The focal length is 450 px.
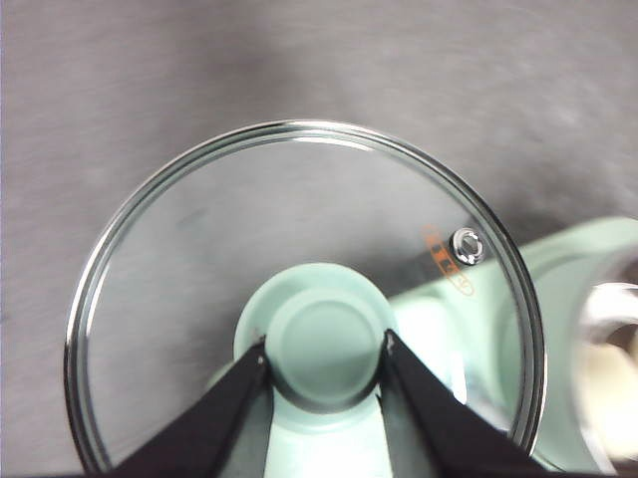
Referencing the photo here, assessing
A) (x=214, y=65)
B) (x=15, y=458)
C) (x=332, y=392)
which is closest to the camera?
(x=332, y=392)

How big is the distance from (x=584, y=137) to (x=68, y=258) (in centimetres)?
45.0

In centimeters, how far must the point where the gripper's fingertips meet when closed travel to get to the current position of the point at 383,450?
11.0

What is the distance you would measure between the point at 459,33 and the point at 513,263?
13.22 inches

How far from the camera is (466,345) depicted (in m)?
0.258

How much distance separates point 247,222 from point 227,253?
0.098 ft

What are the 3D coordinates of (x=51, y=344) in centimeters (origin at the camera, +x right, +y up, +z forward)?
(-20.4, -7.8, 33.8)

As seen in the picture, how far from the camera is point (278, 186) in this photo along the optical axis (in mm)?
377

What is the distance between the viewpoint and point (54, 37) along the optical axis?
37.8 cm

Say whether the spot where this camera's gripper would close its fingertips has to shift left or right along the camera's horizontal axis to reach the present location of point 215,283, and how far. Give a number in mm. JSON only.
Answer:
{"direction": "left", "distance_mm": 89}

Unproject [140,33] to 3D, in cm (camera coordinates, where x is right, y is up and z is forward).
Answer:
(-15.8, 17.6, 38.7)

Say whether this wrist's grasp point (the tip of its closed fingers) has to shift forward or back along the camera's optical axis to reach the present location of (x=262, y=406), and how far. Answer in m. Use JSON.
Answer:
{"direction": "back", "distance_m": 0.026}

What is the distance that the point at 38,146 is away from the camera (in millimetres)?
361

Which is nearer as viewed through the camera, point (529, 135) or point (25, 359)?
point (25, 359)

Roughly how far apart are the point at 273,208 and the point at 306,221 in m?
0.029

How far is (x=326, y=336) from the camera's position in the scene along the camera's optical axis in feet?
0.351

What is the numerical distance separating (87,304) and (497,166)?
0.353m

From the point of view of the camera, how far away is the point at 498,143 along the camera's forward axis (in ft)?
1.326

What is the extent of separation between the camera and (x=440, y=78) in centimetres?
41.0

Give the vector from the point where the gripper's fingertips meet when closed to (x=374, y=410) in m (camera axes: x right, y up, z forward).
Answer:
(0.013, -0.021, 0.011)

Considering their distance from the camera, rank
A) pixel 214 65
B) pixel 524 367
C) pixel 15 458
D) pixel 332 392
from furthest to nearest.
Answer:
pixel 214 65 → pixel 15 458 → pixel 524 367 → pixel 332 392

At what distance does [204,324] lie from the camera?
352mm

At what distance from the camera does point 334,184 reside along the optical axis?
1.255ft

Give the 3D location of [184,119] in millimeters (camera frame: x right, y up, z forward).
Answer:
(-118, 100, 378)

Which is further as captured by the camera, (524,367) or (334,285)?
(524,367)

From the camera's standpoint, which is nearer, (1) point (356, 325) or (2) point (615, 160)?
(1) point (356, 325)

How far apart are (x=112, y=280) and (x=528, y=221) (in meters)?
0.347
